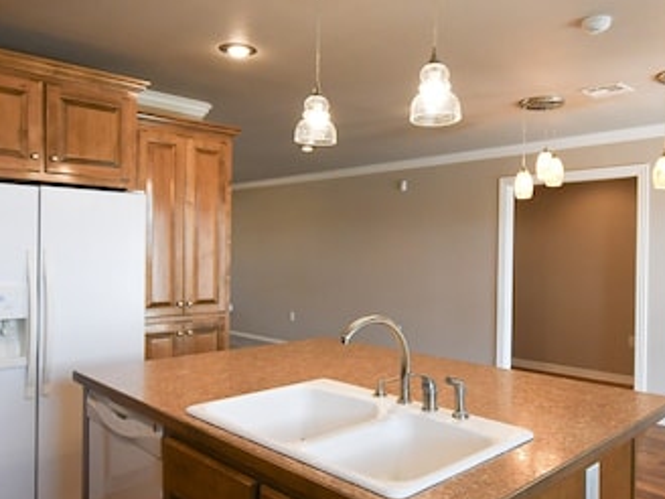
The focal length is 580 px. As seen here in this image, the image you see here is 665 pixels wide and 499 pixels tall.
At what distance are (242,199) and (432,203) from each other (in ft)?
11.3

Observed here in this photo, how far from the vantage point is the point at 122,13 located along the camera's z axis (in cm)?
260

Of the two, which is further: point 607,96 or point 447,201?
point 447,201

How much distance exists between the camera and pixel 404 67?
3.21 meters

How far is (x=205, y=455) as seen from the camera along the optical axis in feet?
5.16

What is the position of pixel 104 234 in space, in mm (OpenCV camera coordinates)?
(-1102, -73, 2916)

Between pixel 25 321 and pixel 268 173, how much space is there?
5.07 metres

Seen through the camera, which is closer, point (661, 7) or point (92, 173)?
point (661, 7)

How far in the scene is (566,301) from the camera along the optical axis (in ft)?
21.6

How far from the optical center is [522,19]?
2.49 m

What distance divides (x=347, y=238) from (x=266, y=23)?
444cm

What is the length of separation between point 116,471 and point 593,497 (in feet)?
4.95

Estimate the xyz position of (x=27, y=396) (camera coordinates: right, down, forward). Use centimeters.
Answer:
(-136, 66, 270)

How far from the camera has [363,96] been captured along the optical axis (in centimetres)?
380

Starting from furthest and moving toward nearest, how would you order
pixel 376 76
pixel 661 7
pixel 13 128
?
pixel 376 76 > pixel 13 128 > pixel 661 7

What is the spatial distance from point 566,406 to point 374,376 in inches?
28.1

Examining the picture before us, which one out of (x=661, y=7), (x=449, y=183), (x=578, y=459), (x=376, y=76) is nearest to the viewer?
(x=578, y=459)

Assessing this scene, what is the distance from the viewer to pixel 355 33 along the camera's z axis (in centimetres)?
272

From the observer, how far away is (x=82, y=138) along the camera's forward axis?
9.67 ft

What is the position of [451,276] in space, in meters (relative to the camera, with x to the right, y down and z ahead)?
(1.24, 0.28, 5.91)

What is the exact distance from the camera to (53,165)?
9.40 feet

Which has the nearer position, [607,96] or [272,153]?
[607,96]

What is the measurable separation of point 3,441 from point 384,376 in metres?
1.74
